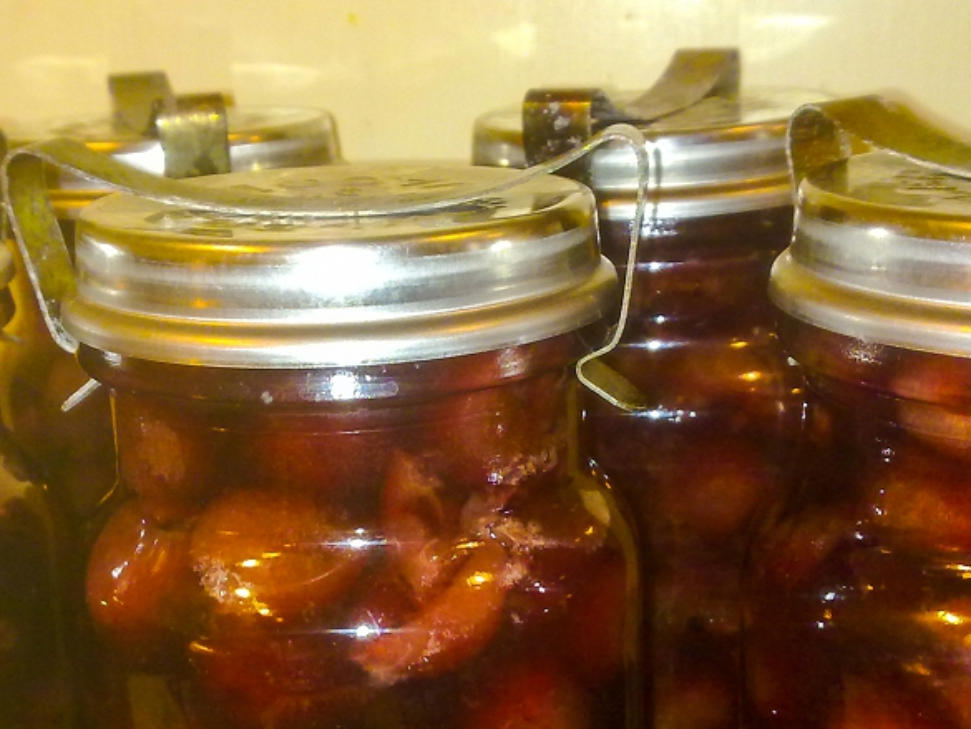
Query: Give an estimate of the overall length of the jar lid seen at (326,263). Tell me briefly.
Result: It's 8.0 centimeters long.
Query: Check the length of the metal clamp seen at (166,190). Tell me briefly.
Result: Roughly 9.8 centimeters.
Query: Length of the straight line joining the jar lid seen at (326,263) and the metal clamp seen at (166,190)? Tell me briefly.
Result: ~3.5 centimeters
